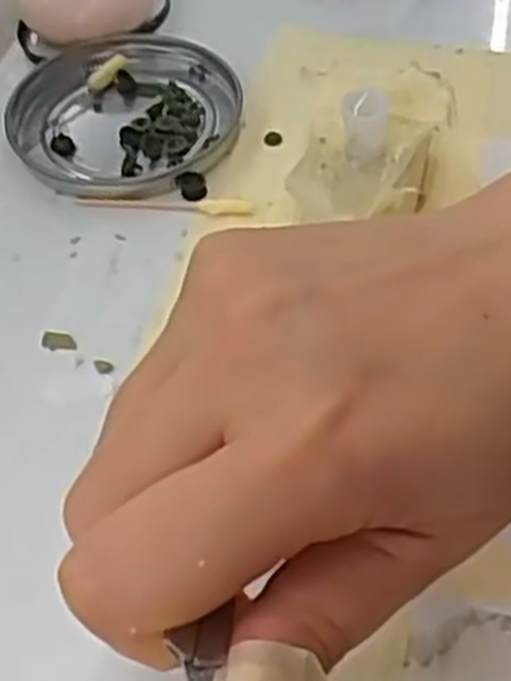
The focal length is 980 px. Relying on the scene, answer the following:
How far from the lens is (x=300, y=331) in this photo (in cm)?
16.5

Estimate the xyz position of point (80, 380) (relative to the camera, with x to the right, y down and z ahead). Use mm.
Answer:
(-49, 12, 288)

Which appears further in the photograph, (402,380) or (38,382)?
(38,382)

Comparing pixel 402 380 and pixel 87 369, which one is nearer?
pixel 402 380

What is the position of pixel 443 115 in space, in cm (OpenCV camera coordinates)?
(5.8, -7.0, 29.8)

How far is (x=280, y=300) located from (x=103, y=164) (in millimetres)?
190

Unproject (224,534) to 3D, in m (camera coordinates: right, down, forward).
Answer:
(-0.005, 0.030, 0.153)

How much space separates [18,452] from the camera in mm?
274

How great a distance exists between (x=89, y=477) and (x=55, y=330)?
124 millimetres

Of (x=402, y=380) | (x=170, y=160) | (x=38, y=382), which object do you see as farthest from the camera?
(x=170, y=160)

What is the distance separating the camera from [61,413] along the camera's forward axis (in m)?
0.28

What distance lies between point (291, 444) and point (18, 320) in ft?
0.56

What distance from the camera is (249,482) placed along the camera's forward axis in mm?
154

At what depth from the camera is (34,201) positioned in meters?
0.34

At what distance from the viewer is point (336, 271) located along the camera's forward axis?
0.18m

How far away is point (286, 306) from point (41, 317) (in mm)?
153

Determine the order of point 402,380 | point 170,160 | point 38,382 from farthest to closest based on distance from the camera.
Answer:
point 170,160, point 38,382, point 402,380

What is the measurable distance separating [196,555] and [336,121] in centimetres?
17.9

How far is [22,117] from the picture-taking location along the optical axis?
14.23 inches

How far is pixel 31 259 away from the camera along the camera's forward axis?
0.32 metres

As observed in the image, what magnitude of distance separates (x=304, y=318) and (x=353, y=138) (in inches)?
5.00

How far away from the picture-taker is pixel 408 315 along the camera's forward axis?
0.579ft
